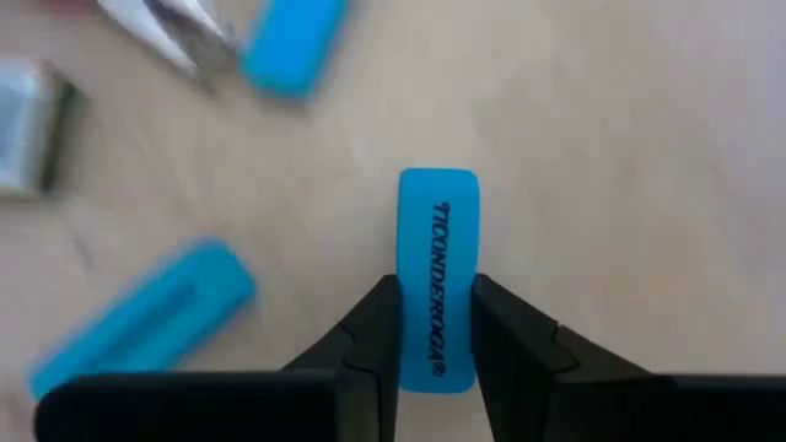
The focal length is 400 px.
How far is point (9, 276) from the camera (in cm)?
12.0
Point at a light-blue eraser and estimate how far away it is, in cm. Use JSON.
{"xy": [437, 246], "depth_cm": 9.9}
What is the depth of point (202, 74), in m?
0.13
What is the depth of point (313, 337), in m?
0.12
